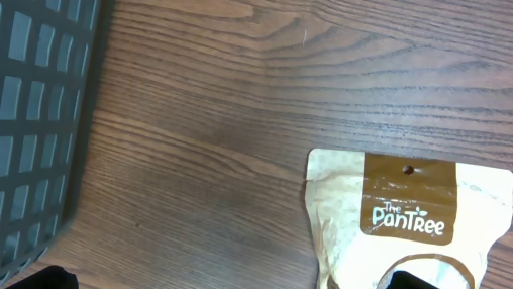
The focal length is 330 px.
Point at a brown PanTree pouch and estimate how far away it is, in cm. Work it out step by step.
Position in the image: (411, 214)
Endpoints: (316, 249), (486, 258)
Size in the image = √((486 - 316)² + (258 - 249)²) = 170 px
True size ≈ 13.0 cm
Distance from the camera = focal length · true size / size in the image = 330 · 13.0 / 170 = 25.2 cm
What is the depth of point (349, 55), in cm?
26.7
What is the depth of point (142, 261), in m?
0.323
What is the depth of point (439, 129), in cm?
25.9
